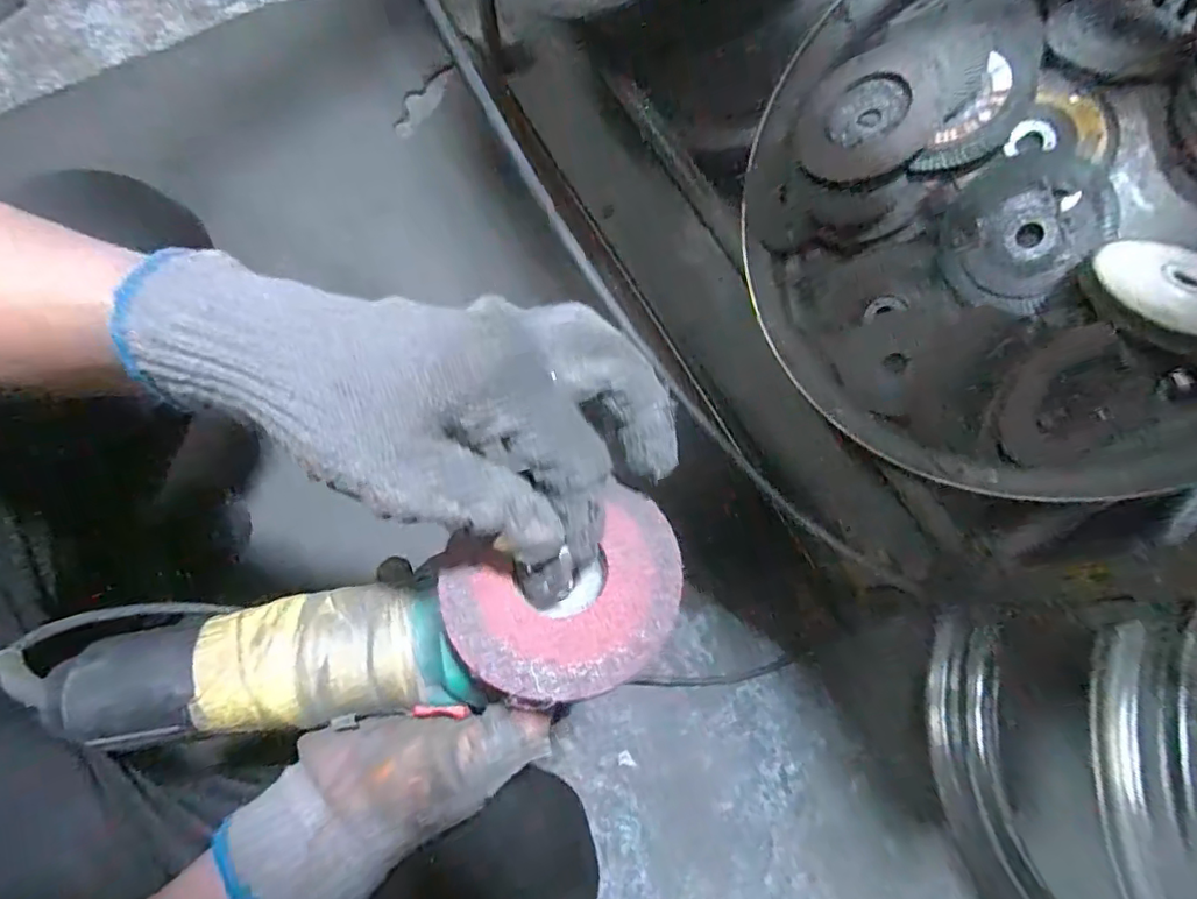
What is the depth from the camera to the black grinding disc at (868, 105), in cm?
42.9
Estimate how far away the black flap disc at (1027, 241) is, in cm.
40.3
